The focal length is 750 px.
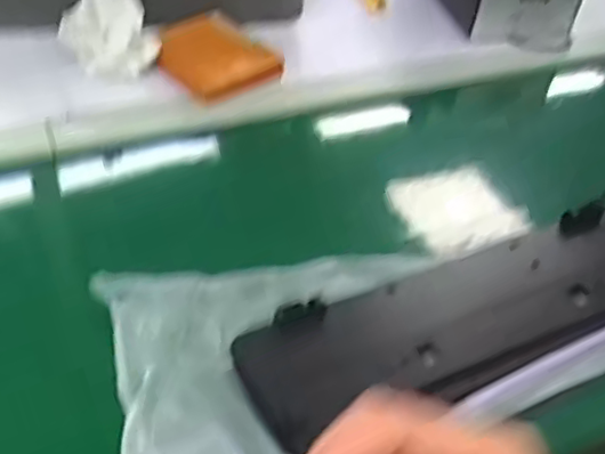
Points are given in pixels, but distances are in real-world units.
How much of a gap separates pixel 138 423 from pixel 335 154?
26.66 inches

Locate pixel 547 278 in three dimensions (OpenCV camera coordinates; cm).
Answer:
(18.1, 4.0, 55.8)

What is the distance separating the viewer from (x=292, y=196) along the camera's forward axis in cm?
108.1

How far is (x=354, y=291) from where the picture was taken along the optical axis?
20.72 inches

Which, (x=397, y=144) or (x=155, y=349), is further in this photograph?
(x=397, y=144)

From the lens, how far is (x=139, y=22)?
0.73 meters

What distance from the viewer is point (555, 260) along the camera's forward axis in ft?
1.92

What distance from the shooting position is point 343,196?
3.502ft

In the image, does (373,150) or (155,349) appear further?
(373,150)

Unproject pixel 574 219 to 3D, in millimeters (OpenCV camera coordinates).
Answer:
(214, -4, 598)

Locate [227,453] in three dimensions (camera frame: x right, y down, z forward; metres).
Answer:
(-0.042, 0.126, 0.406)

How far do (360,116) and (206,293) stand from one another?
623 millimetres

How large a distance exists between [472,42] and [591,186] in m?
0.26

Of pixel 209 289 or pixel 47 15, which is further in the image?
pixel 47 15

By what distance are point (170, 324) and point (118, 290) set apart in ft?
0.13

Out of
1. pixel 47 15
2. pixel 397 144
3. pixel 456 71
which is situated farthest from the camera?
pixel 397 144

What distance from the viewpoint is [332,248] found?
1.09 m

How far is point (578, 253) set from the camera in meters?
0.59

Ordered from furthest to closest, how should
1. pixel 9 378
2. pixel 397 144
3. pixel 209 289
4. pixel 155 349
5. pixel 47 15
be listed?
pixel 397 144
pixel 47 15
pixel 9 378
pixel 209 289
pixel 155 349

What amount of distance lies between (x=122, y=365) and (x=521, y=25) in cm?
61.3

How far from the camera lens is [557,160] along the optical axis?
937mm

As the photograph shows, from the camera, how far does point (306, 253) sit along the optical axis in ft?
3.59

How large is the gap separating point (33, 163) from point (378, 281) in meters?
0.31
